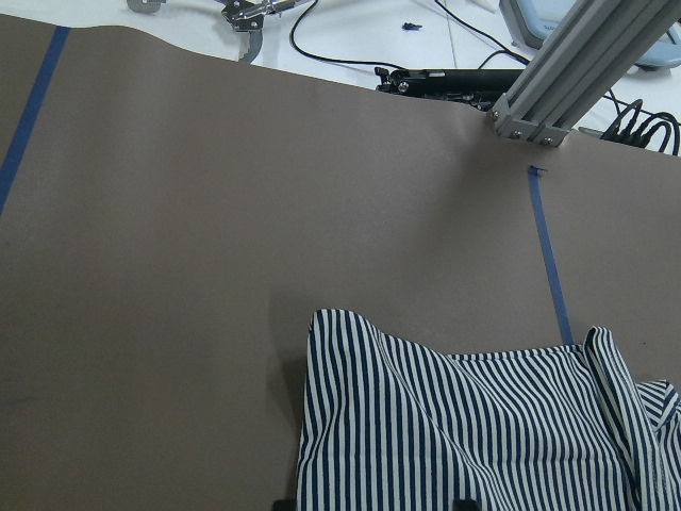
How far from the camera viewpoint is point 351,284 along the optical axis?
348 millimetres

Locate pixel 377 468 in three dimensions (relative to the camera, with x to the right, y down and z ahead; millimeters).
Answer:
(21, 124, 292)

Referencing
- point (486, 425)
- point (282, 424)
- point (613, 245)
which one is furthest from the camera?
point (613, 245)

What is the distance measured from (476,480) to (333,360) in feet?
0.361

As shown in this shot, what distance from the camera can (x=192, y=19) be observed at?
0.572 meters

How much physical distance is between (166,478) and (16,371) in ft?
0.330

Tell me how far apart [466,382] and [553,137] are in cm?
25.7

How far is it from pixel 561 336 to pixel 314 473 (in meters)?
0.214

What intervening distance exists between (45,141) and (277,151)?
0.521ft

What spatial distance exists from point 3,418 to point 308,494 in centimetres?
16.6

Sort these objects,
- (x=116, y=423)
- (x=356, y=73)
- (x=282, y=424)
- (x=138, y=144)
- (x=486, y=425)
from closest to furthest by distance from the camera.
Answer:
(x=116, y=423), (x=282, y=424), (x=486, y=425), (x=138, y=144), (x=356, y=73)

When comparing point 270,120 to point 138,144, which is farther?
point 270,120

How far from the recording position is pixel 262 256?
33.9 centimetres

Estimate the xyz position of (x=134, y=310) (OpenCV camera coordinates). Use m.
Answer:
(-0.125, 0.031, 0.300)

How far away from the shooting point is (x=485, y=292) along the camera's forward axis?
37.5 cm

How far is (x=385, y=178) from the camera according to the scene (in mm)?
400

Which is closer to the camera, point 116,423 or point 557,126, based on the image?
point 116,423

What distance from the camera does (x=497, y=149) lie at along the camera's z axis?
450 millimetres

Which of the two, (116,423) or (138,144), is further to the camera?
(138,144)

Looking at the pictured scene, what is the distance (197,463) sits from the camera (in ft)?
0.889

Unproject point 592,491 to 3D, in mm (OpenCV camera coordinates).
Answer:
(165, 153, 323)

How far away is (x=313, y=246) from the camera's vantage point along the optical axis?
354mm

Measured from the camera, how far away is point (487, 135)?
45.4 cm
